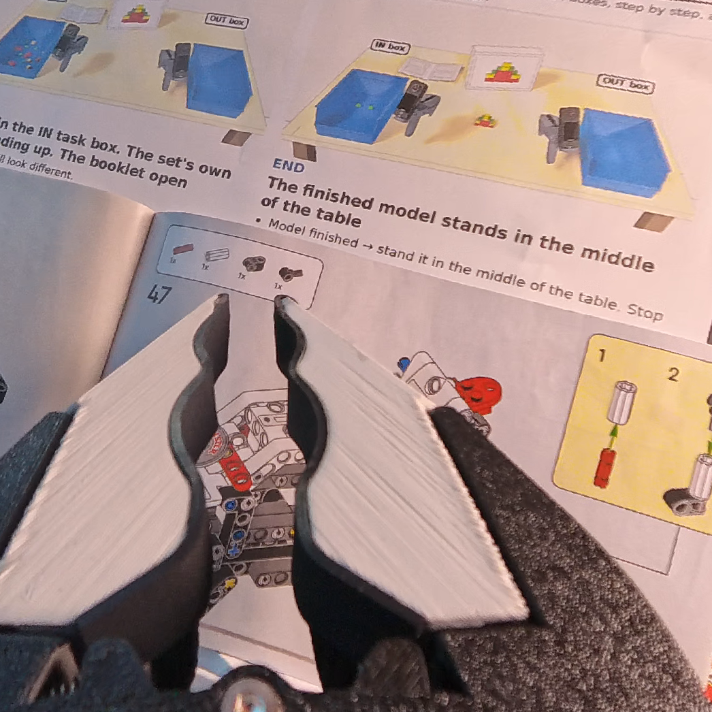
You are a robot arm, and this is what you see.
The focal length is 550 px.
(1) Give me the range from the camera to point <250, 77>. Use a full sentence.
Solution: Point <250, 77> sits 18.9 cm from the camera.
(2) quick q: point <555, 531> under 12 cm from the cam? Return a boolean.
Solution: True
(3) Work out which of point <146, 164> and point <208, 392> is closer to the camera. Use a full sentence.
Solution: Point <146, 164> and point <208, 392> differ in depth, and the closer of them is point <208, 392>.
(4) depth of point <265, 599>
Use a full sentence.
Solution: Along the camera's viewing axis, point <265, 599> is 15.9 cm out.
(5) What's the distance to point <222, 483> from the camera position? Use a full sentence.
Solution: Looking through the camera, point <222, 483> is about 16.1 cm away.
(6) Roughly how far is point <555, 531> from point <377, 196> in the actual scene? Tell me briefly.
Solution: Straight-line distance, point <555, 531> to point <377, 196>: 12.9 cm.
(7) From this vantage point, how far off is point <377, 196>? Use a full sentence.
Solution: The camera's distance to point <377, 196> comes out to 18.3 cm.
